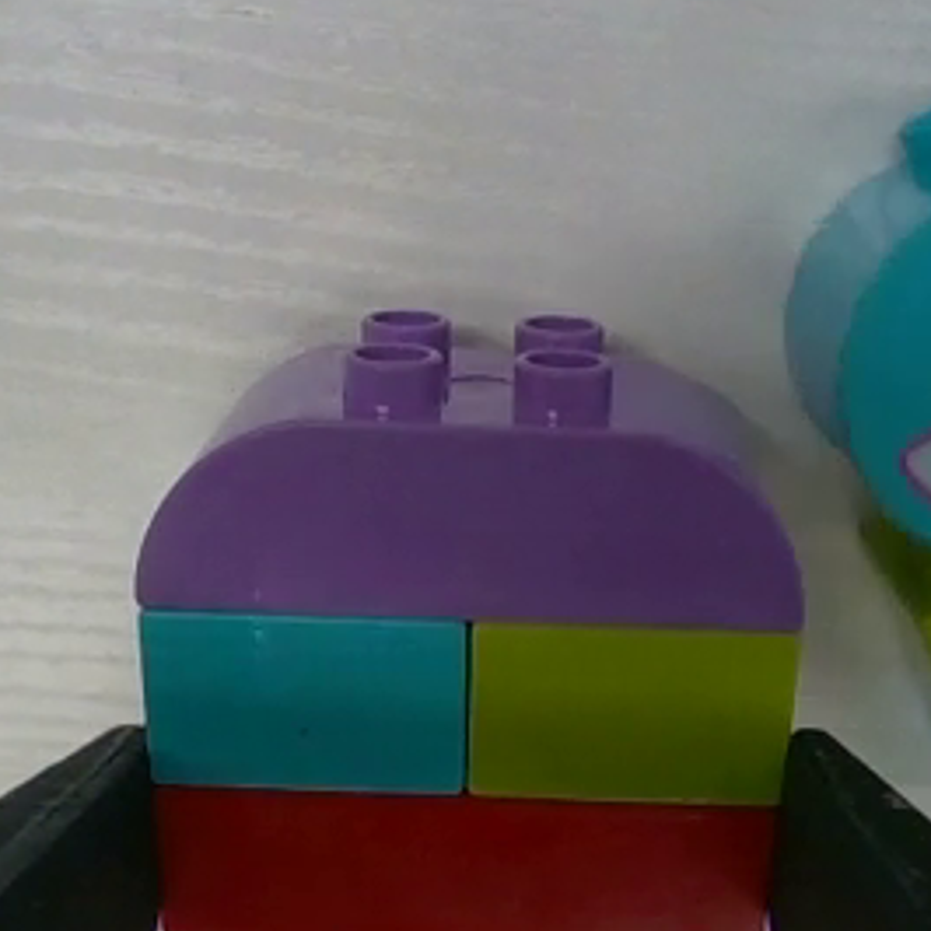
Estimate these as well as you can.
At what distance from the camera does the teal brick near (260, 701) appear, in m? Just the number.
0.132
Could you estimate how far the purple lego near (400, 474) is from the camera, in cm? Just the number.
12.4
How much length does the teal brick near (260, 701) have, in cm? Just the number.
3.1
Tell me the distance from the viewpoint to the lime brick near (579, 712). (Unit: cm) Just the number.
13.1
